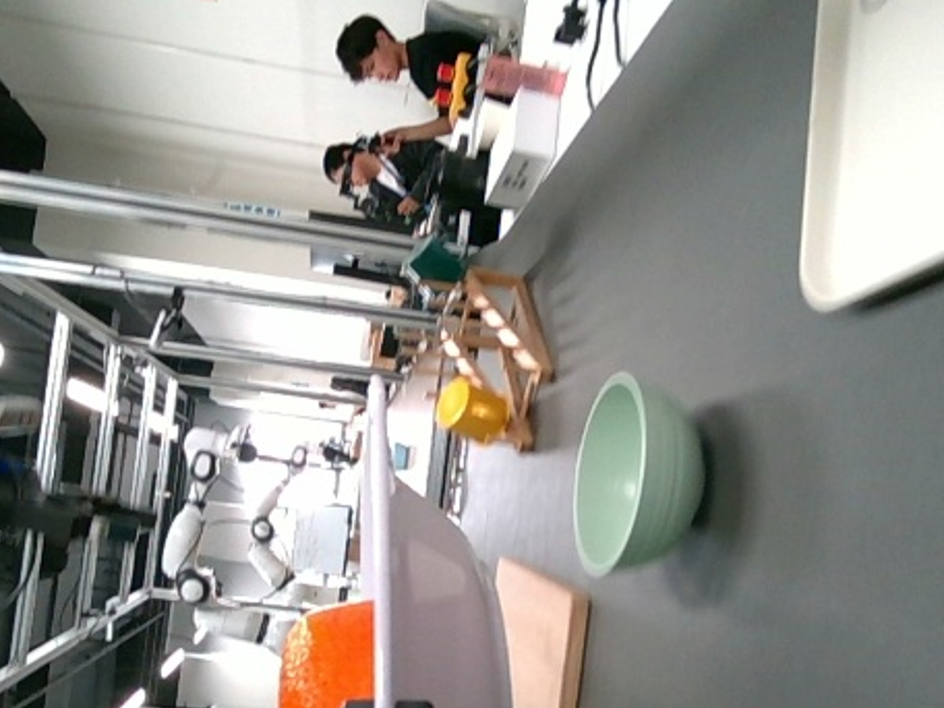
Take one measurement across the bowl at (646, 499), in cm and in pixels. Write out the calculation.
Actual size ≈ 11.4 cm
Edges: (638, 384), (638, 564)
Size in pixels = 564 - 384 = 180 px
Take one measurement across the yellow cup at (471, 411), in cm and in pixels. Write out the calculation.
Actual size ≈ 9.6 cm
Edges: (441, 396), (505, 428)
Size in pixels = √((505 - 441)² + (428 - 396)²) = 72 px
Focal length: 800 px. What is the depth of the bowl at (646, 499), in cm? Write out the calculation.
Depth = focal length × actual size / size in pixels = 800 × 11.4 / 180 = 50.7 cm
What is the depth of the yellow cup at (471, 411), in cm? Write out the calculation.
Depth = focal length × actual size / size in pixels = 800 × 9.6 / 72 = 106.7 cm
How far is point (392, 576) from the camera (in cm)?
18.8
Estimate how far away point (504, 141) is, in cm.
118.3
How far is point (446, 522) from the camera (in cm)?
21.3
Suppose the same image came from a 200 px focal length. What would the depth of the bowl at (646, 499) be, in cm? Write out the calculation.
Depth = focal length × actual size / size in pixels = 200 × 11.4 / 180 = 12.7 cm
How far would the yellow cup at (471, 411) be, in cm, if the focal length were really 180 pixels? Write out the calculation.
Depth = focal length × actual size / size in pixels = 180 × 9.6 / 72 = 24.0 cm
